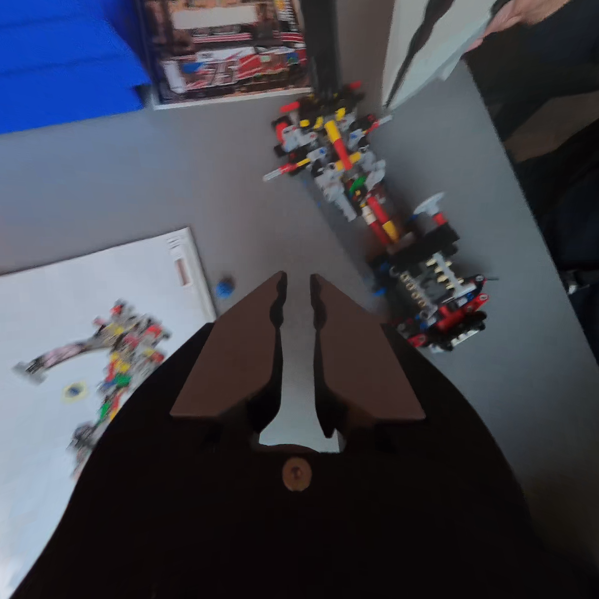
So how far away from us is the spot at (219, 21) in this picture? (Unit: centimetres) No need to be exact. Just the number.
26
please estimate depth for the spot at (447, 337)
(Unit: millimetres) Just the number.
194
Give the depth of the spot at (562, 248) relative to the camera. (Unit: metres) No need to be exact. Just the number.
0.26
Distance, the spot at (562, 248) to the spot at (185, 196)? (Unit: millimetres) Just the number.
379
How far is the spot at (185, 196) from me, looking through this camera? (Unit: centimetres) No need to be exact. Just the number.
23
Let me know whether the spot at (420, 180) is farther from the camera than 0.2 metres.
yes
